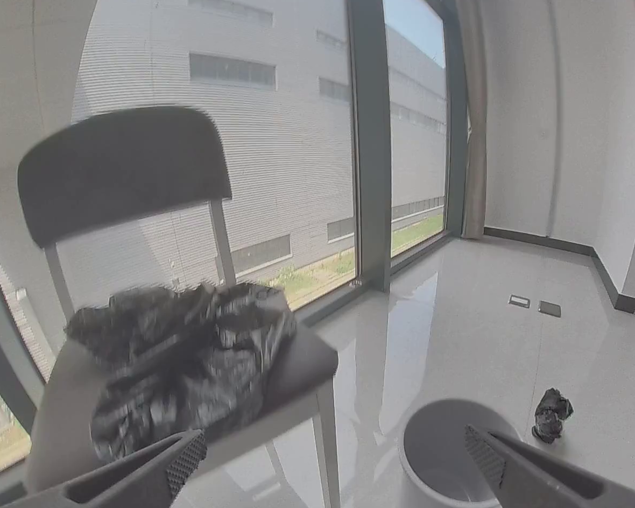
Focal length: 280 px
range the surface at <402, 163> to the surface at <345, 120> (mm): 589
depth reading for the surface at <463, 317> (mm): 1161
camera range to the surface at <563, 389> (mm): 665
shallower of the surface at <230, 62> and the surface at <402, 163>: surface at <230, 62>
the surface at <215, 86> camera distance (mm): 832
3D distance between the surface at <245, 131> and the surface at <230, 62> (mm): 249
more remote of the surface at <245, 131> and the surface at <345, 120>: surface at <345, 120>
